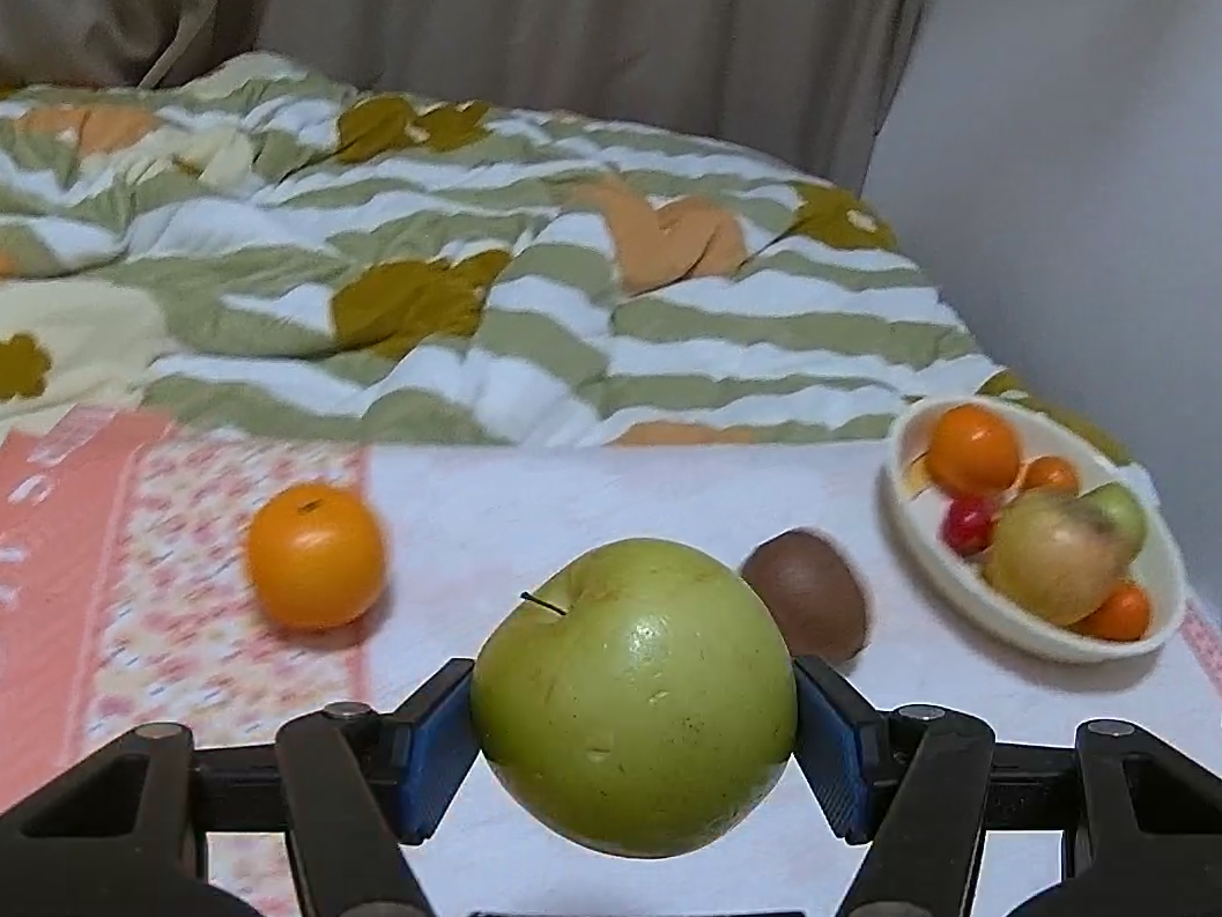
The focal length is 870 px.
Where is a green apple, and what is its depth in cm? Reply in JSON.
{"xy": [636, 689], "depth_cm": 12.1}
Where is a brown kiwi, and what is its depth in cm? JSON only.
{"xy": [815, 596], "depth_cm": 35.5}
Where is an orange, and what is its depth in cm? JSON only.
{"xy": [315, 539], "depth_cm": 30.2}
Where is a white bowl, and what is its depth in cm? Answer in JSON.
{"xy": [1156, 570], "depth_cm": 44.9}
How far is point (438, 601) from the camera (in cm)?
34.9
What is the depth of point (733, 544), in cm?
41.7
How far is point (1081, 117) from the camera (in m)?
0.99
